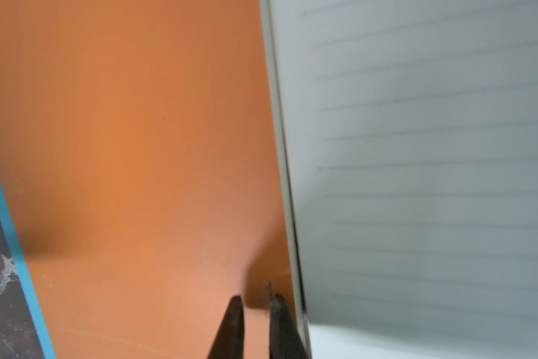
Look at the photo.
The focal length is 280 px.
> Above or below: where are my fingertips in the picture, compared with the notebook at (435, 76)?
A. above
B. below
B
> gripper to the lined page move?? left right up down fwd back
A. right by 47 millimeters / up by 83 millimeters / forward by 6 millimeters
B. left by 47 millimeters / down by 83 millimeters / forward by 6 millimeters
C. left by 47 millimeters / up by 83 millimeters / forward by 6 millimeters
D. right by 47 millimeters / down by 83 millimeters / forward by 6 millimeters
A
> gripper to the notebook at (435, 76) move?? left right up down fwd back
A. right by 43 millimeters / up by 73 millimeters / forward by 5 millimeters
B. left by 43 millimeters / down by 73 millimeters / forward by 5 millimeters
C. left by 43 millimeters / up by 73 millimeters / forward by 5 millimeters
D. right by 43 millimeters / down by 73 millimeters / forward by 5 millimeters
A
